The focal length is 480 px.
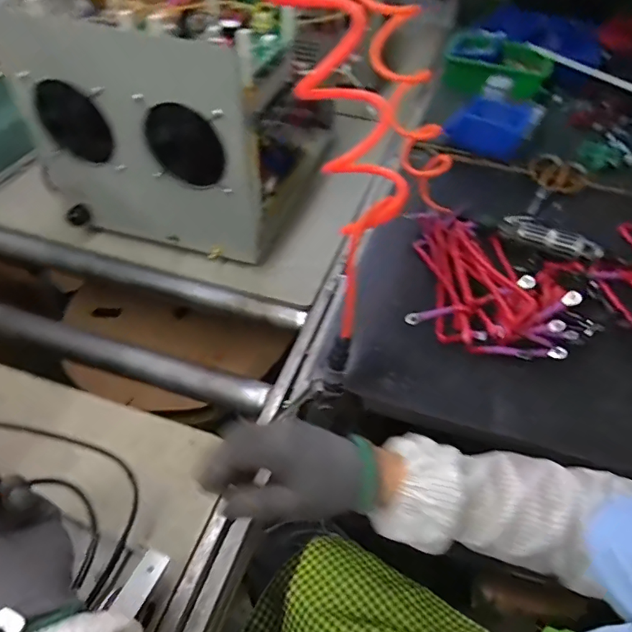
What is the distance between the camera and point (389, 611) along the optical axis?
1.753 feet

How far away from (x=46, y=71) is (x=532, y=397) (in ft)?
2.35

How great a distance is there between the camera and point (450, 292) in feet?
2.16

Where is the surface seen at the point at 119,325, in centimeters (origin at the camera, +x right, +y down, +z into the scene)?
(-35.8, 2.0, 88.9)

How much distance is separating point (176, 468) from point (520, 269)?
1.831 ft

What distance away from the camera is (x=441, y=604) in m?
0.55

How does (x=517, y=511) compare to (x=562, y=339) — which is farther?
(x=562, y=339)

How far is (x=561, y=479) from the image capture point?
0.38 m

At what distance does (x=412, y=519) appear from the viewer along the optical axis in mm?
369

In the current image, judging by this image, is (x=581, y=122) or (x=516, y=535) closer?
(x=516, y=535)

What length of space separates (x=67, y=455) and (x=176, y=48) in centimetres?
45.7

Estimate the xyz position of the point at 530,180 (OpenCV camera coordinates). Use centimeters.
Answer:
(39.9, -25.0, 88.7)

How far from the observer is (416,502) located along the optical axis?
36.7 centimetres

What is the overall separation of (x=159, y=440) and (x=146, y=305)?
40.1cm

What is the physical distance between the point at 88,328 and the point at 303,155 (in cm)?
51.1

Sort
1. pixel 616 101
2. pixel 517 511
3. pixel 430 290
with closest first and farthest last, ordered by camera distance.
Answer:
pixel 517 511 → pixel 430 290 → pixel 616 101

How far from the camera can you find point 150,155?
647 millimetres

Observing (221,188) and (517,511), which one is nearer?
(517,511)

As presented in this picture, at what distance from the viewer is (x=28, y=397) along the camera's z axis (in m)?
0.58

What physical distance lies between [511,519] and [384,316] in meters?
0.33

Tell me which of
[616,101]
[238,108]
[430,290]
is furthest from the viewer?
[616,101]

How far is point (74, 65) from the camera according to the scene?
0.58m

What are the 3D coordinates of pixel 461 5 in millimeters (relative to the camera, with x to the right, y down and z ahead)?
(454, -957, 1507)
